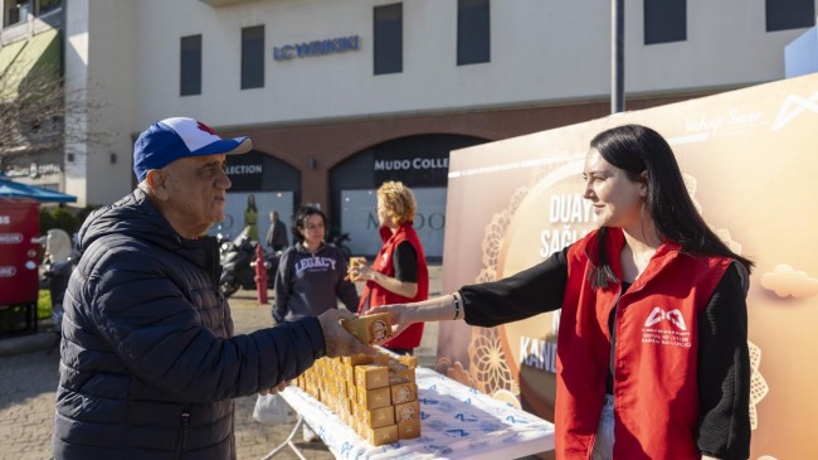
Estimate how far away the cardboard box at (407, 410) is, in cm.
256.1
